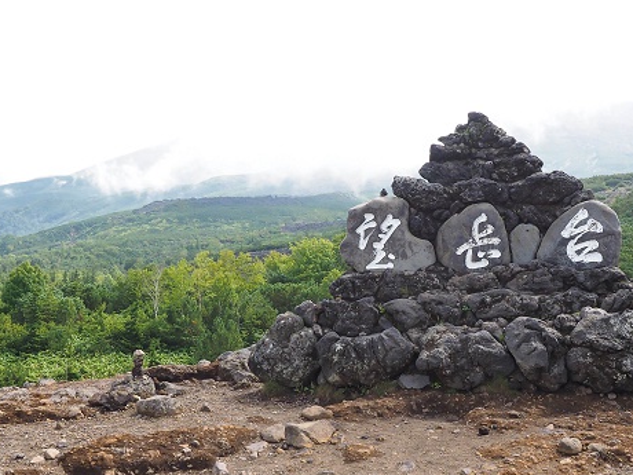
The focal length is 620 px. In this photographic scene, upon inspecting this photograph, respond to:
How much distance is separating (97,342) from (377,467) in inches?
554

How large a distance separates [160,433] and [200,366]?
424cm

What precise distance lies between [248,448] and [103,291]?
19700 millimetres

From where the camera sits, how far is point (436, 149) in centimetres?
1196

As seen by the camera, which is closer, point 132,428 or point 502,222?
point 132,428

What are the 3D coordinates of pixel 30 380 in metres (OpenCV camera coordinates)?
(-7.16, 3.58, 15.56)

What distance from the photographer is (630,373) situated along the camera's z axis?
9.00 m

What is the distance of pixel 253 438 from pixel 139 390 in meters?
3.39

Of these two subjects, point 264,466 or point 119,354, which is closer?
point 264,466

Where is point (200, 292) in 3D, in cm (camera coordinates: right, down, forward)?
(-469, 221, 2493)

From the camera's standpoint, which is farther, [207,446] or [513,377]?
[513,377]

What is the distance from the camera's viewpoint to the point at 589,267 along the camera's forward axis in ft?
35.3

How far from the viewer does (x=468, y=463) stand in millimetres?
7286

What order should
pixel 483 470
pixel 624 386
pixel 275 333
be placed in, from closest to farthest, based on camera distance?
pixel 483 470, pixel 624 386, pixel 275 333

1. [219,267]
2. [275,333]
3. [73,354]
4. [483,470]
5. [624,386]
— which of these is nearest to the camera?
[483,470]

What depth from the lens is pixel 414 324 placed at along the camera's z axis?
1087 cm

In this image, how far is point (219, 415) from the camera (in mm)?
9888

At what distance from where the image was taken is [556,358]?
9537mm

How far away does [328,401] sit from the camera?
33.6 ft

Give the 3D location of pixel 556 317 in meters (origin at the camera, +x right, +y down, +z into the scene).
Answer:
(3.95, 1.31, 10.21)

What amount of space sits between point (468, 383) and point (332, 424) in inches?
89.8

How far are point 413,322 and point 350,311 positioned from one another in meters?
1.13

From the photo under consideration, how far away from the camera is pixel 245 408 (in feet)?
33.8
